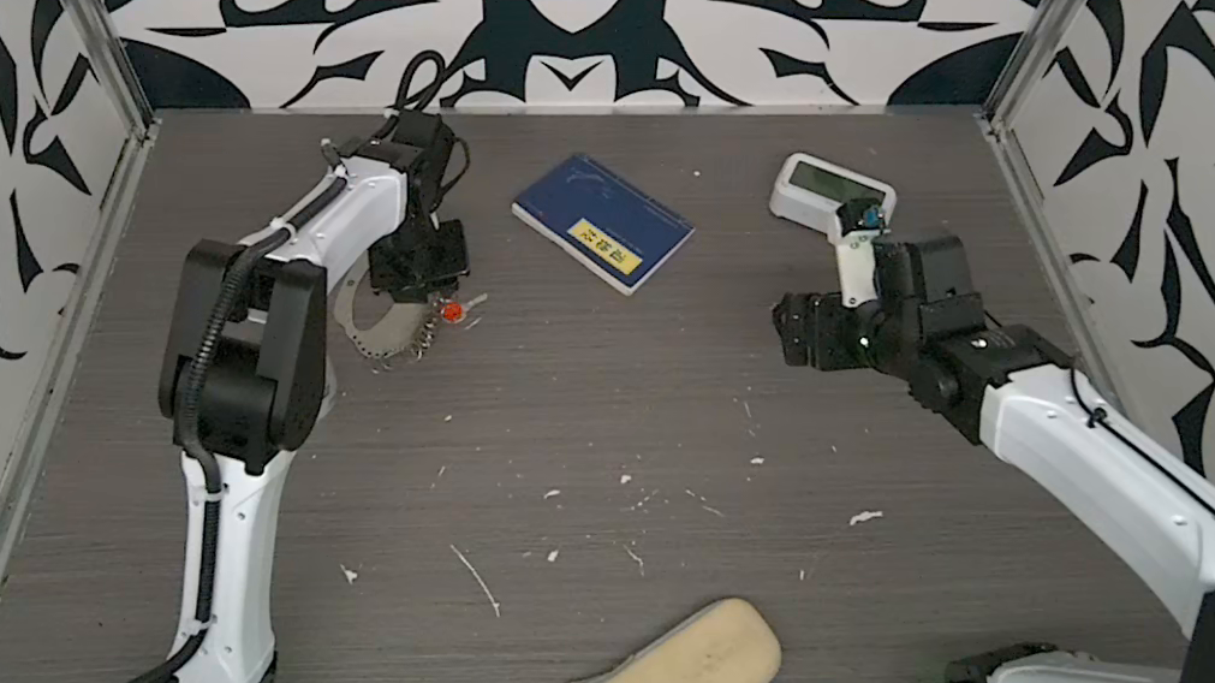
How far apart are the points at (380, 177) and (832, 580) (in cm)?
56.1
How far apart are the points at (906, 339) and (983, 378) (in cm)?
8.0
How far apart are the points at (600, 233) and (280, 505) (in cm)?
53.8
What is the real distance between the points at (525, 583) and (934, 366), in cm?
43.6
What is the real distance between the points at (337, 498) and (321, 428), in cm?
7.4
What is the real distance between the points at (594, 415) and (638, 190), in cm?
30.8
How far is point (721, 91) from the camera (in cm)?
125.7
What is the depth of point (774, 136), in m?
1.23
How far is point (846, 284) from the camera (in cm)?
78.7
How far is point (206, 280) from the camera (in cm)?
59.0
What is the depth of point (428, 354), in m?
1.00
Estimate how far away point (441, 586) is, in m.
0.85
